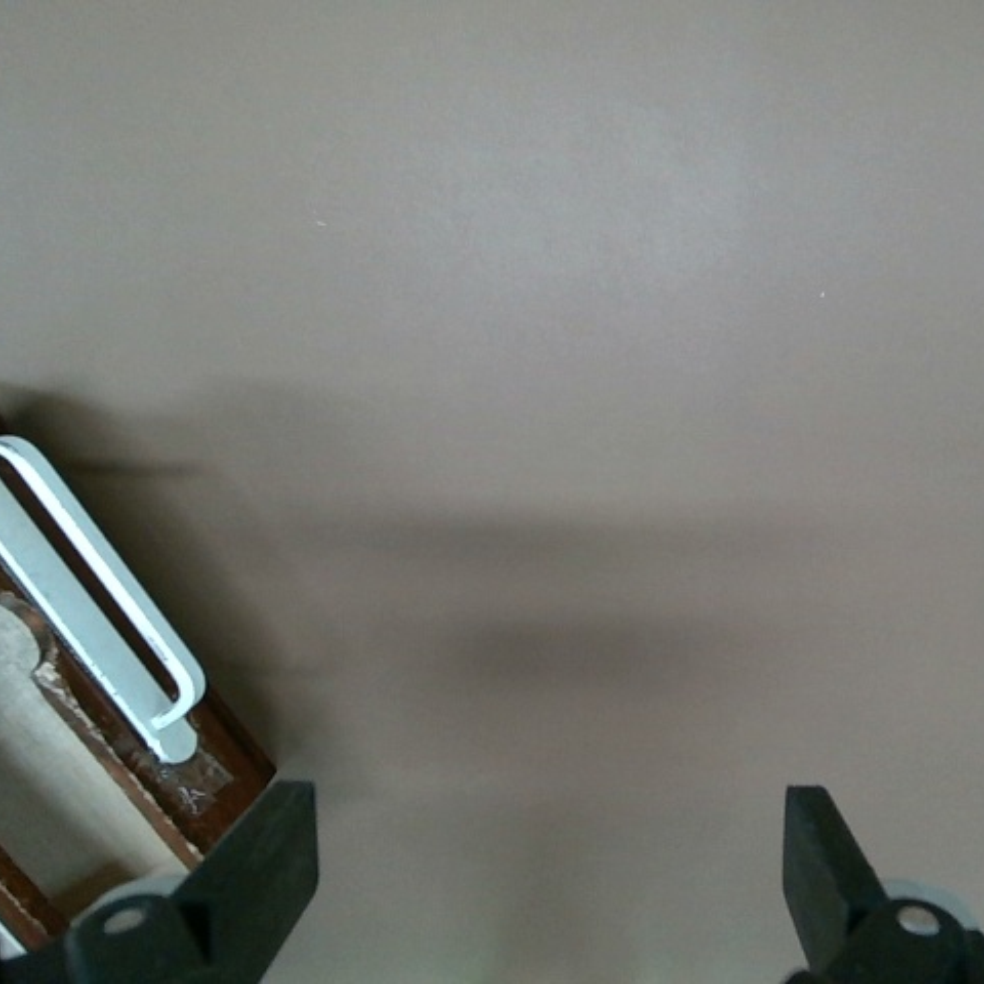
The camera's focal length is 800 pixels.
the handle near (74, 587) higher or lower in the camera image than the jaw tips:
Higher.
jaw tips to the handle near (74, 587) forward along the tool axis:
10 inches.
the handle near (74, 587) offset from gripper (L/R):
10 inches to the left.
